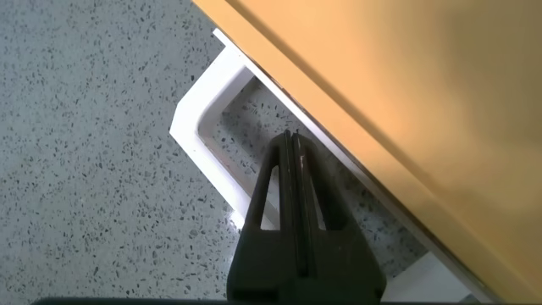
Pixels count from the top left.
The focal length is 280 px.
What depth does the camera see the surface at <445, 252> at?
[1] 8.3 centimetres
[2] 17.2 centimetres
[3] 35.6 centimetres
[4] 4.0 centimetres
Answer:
1
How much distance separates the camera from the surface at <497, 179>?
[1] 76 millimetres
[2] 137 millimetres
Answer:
1
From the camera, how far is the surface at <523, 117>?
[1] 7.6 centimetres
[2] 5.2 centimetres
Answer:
1
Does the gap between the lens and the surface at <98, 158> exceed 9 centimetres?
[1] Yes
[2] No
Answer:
1
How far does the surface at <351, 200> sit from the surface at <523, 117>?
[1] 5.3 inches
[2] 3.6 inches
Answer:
2
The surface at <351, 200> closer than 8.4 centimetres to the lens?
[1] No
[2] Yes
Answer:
1
